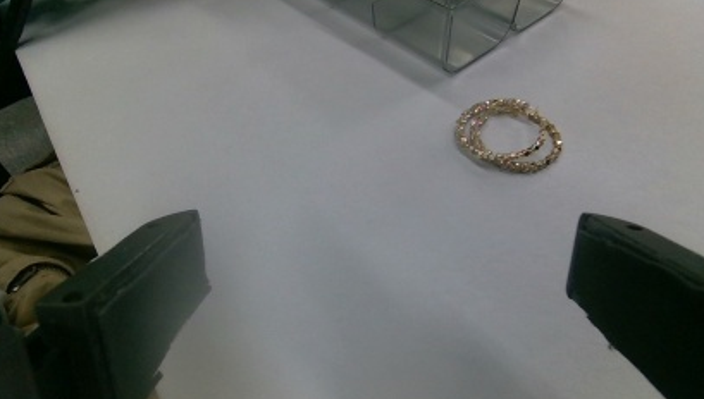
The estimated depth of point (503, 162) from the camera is 17.5 cm.
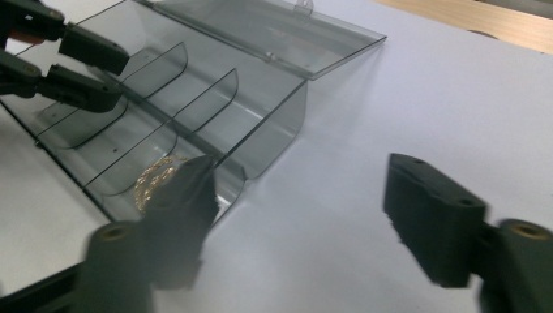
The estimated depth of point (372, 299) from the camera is 13.6 cm.
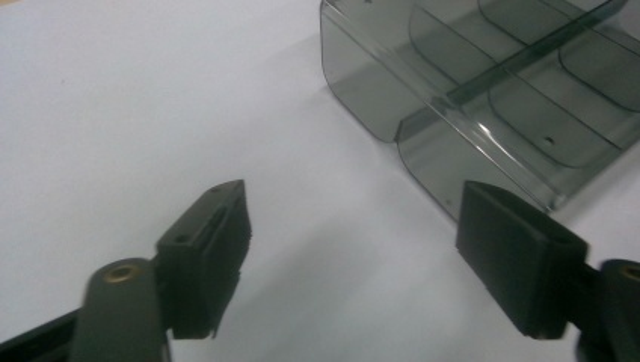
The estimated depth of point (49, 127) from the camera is 16.7 cm.
